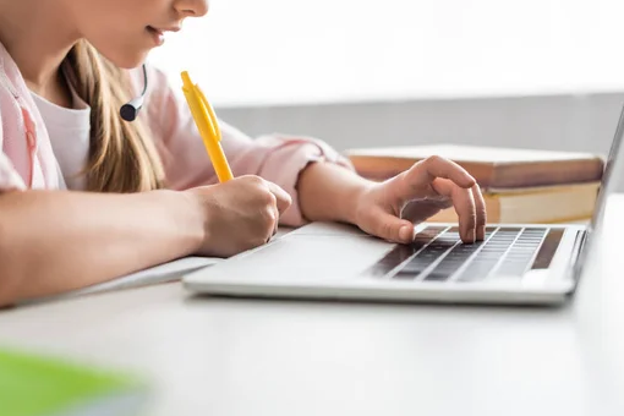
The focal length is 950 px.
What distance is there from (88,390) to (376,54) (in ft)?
5.24

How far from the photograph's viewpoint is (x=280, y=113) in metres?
1.86

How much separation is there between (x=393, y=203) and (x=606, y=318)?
369 millimetres

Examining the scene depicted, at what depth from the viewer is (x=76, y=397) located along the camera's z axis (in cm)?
26

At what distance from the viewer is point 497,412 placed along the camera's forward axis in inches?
13.6

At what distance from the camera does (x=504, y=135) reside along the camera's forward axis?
1.70 meters

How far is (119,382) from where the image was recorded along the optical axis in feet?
0.86

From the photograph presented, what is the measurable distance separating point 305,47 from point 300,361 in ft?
4.90

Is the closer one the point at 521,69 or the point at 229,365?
the point at 229,365

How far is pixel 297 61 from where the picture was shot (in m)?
1.88

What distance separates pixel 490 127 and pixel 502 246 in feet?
3.33

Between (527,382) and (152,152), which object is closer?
(527,382)

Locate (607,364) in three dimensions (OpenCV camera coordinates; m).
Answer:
(0.13, 0.07, 0.42)

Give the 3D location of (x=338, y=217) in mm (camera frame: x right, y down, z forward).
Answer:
(25, 9, 918)

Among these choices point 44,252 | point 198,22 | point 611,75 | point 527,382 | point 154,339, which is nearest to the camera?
point 527,382

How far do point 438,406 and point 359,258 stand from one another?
1.05 feet

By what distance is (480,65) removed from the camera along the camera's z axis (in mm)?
1717

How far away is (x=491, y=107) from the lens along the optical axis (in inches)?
67.0

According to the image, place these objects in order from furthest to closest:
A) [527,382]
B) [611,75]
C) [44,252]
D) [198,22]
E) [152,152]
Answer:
[198,22] > [611,75] > [152,152] > [44,252] > [527,382]

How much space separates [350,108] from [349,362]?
1420 mm

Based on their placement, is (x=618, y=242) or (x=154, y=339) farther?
(x=618, y=242)

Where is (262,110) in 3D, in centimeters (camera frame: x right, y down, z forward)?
(-10, -19, 188)

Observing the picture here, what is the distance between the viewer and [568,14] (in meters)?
1.65
